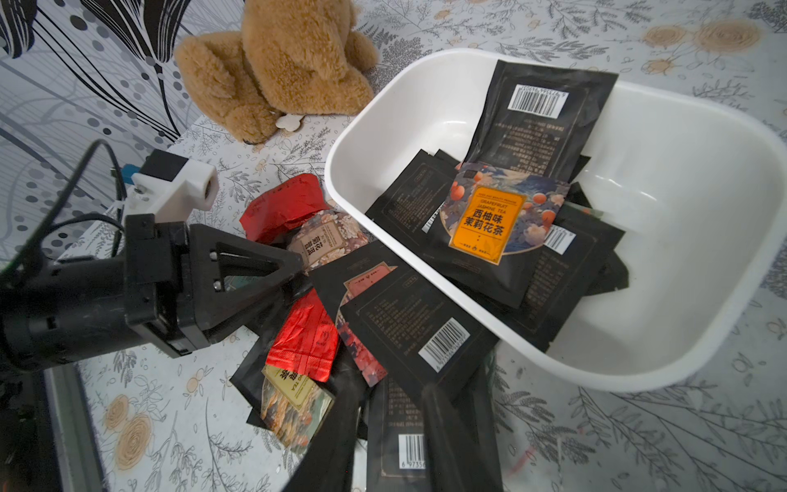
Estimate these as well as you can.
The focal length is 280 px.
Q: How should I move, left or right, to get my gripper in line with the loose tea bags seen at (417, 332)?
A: My answer: right.
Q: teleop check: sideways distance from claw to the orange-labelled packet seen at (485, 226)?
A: Something like 0.07 m right.
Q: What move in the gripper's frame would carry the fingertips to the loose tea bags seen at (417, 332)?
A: Shift 0.02 m right, 0.04 m down and 0.08 m forward.
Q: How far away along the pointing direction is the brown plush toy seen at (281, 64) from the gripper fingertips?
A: 0.29 m from the fingertips.
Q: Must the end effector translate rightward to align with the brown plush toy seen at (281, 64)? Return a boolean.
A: False
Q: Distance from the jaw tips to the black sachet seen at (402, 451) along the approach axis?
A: 0.03 m from the fingertips.
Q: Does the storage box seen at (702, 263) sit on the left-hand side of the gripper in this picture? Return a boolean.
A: False
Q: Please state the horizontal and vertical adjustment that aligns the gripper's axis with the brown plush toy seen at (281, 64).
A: It's 0.12 m left and 0.12 m up.
